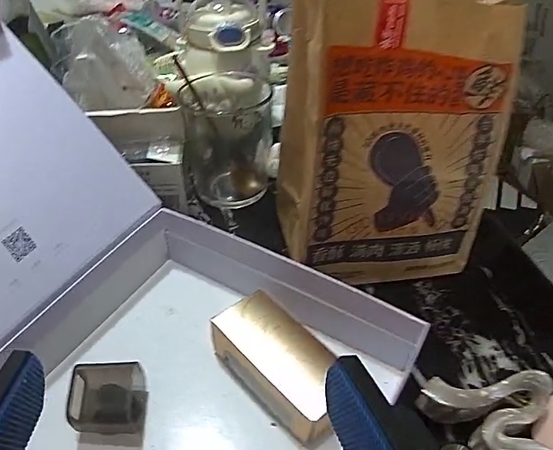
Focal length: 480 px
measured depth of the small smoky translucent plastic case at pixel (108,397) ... 263 millimeters
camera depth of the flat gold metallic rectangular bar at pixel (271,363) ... 285 millimeters
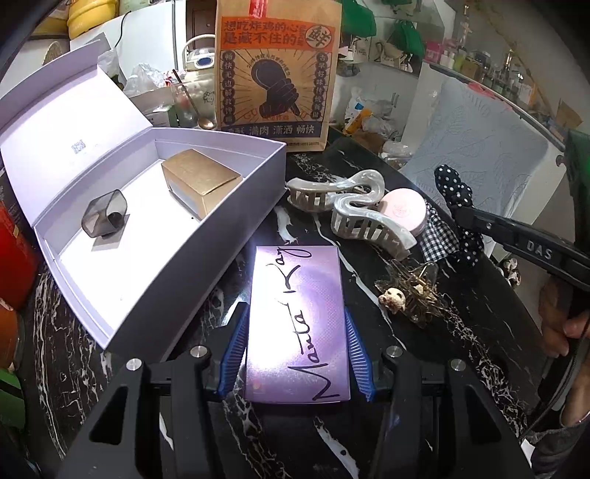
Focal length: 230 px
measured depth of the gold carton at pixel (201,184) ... 183 millimeters
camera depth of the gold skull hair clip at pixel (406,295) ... 148 millimeters
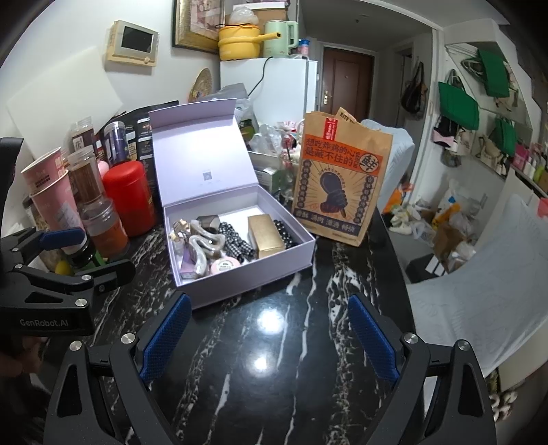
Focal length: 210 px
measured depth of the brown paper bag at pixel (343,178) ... 346 millimeters
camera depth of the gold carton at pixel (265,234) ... 364 millimeters
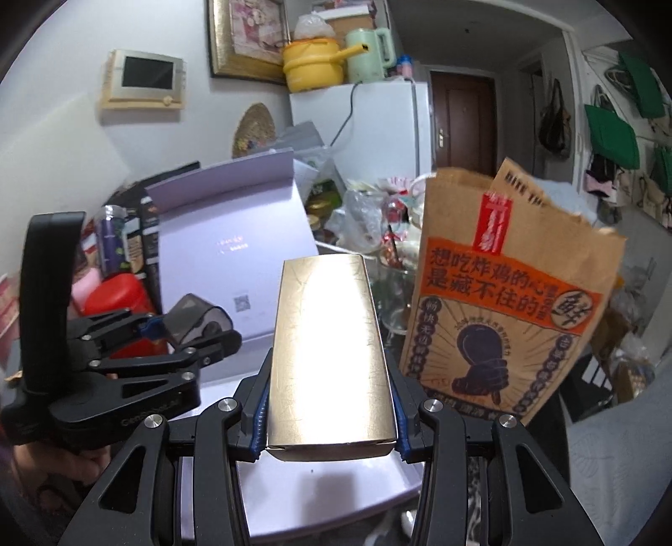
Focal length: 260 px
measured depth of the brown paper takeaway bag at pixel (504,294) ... 145 millimeters
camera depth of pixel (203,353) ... 146 millimeters
